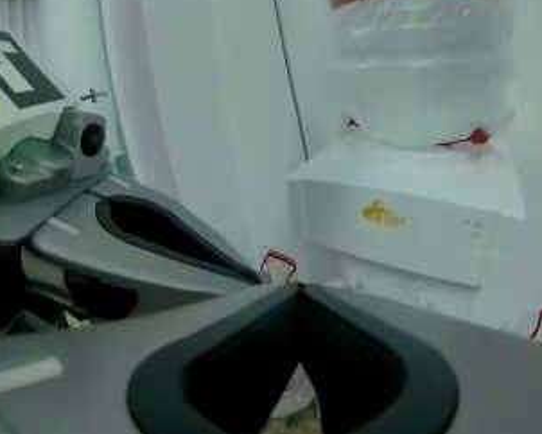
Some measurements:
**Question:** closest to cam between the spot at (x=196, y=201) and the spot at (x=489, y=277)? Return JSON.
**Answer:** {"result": "spot at (x=489, y=277)"}

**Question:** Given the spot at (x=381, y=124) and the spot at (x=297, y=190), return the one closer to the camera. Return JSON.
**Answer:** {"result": "spot at (x=381, y=124)"}

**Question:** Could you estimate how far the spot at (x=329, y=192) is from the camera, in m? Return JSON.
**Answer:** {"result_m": 0.336}

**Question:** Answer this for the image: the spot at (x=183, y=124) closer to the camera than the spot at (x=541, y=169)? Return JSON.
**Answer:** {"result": false}

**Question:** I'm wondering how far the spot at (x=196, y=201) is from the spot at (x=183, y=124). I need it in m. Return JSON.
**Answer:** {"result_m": 0.231}

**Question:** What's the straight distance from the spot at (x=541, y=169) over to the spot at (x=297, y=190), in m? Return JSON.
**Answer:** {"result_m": 0.446}

